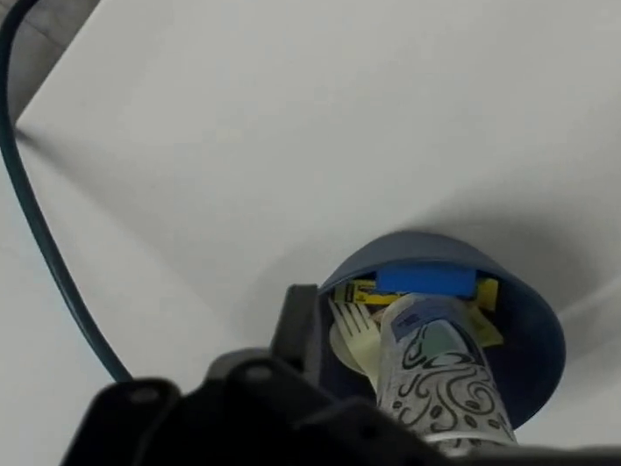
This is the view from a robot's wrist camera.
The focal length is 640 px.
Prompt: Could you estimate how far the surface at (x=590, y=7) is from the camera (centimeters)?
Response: 31.3 cm

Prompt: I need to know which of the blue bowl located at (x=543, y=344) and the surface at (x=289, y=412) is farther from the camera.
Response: the blue bowl located at (x=543, y=344)

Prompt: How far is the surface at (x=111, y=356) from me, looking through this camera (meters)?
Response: 0.376 m

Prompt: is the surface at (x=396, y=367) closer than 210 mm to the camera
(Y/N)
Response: N

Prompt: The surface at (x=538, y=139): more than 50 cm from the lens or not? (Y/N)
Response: N

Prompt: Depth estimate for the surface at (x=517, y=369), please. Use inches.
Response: 16.6 in

